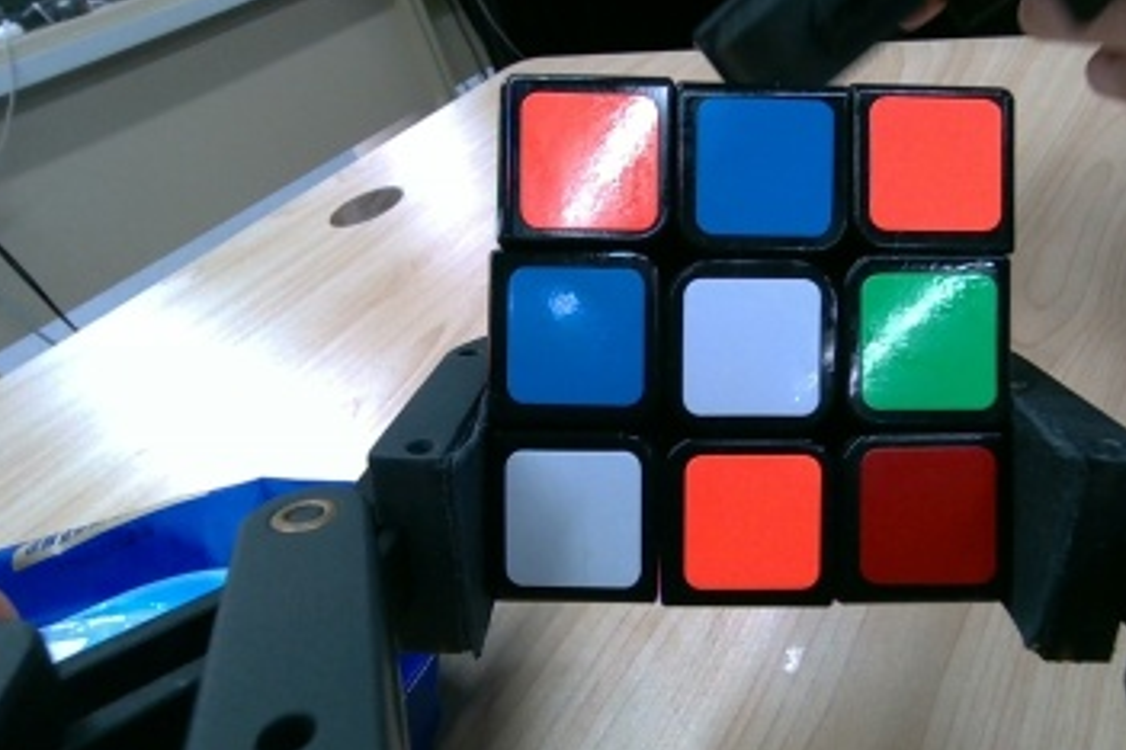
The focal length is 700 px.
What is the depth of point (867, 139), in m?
0.076
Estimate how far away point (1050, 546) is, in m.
0.069
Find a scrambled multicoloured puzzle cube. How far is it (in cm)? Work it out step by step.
Pixel: (752, 283)
Edges: (493, 339), (1006, 345)
Size in pixels = √((1006 - 493)² + (345 - 339)²) = 513 px
Physical size ≈ 5.7 cm
Distance from the camera = focal length × physical size / size in pixels = 700 × 5.7 / 513 = 7.8 cm
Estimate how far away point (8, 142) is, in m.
1.144
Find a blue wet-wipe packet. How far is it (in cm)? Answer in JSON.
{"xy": [94, 578], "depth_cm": 18.5}
